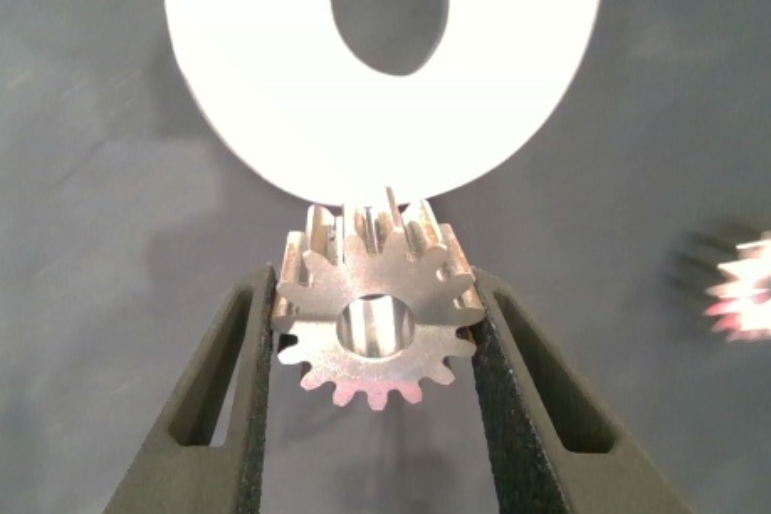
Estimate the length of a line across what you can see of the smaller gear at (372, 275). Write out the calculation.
Real size: about 4.0 cm
Opposite edges: (363, 207), (388, 395)
Size in the image = sqrt((388 - 363)^2 + (395 - 207)^2) = 190 px
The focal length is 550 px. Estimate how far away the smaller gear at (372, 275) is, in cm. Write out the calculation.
Distance = focal length * real size / size in the image = 550 * 4.0 / 190 = 11.6 cm
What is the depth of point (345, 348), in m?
0.111
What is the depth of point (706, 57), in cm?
21.2
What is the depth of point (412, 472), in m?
0.271
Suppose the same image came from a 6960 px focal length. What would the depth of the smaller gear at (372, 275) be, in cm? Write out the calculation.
Distance = focal length * real size / size in the image = 6960 * 4.0 / 190 = 146.5 cm
